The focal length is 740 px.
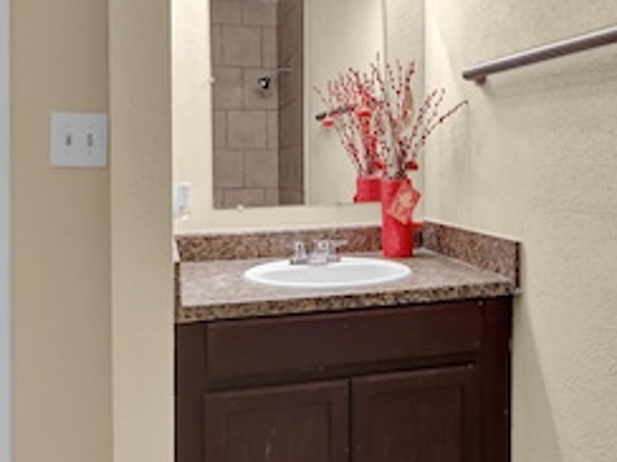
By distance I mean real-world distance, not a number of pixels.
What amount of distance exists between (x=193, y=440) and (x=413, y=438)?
544mm

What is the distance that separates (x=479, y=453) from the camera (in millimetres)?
1942

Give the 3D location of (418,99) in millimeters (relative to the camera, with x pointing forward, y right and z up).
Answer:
(2437, 366, 441)

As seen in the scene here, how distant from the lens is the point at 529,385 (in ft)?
6.10

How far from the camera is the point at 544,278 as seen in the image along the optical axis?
1760 mm

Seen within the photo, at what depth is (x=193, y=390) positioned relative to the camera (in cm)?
174

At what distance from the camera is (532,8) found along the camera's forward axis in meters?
1.75

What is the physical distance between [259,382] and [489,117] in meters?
0.93

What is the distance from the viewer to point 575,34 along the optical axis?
1.58 meters

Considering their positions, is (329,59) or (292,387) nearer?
(292,387)

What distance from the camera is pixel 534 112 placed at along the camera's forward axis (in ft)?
5.78

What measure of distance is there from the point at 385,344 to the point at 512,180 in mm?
528

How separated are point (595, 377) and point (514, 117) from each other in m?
0.67

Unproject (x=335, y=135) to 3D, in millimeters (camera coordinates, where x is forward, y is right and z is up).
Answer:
(2365, 87, 313)

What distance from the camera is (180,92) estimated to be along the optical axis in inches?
88.9

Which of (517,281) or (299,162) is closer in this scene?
(517,281)

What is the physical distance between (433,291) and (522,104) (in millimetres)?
512

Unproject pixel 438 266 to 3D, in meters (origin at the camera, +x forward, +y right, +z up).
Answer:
(2.16, 0.38, -0.10)

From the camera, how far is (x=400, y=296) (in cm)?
181

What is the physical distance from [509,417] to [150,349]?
101cm

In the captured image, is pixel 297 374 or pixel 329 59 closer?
pixel 297 374
